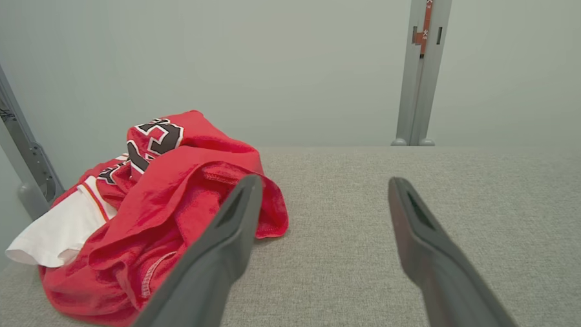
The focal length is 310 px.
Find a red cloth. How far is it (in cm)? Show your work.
Position in the image: (167, 187)
Opposite edges: (41, 278), (257, 151)
Size in pixels = sqrt((257 - 41)**2 + (278 - 151)**2) = 251 px
Real size ~ 21.0 cm
Depth = focal length * real size / size in pixels = 310 * 21.0 / 251 = 25.9 cm
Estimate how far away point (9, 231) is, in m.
0.592
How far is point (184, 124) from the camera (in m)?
0.334
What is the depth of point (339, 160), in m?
0.437
